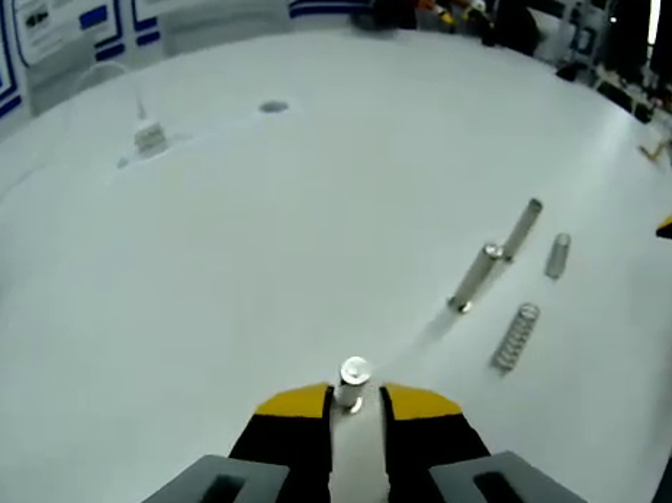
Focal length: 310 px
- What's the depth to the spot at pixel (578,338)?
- 175 mm
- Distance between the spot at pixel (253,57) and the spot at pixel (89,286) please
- 619 mm
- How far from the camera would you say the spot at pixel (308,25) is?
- 1826 mm
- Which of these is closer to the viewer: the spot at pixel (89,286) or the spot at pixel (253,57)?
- The spot at pixel (89,286)
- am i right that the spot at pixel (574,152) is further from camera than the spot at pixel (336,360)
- Yes
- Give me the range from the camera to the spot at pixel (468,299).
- 183 mm
